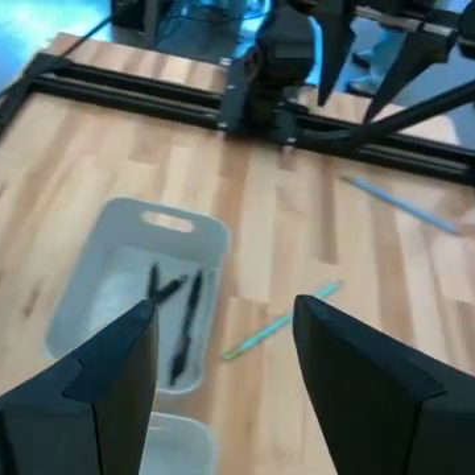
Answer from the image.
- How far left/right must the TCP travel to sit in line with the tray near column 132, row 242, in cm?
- 7.4 cm to the left
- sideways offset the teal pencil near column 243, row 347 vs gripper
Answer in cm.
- 5.1 cm to the right
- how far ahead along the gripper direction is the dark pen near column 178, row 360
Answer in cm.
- Approx. 27.3 cm
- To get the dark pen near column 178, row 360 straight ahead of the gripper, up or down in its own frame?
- Down
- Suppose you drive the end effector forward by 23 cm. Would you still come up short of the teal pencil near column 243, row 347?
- Yep
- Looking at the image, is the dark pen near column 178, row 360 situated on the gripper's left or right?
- Left
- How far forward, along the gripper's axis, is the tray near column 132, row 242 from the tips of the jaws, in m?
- Approx. 0.379 m
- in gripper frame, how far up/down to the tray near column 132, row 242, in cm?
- 11.7 cm down
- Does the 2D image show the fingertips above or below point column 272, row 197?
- Below
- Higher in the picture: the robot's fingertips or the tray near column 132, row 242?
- The tray near column 132, row 242
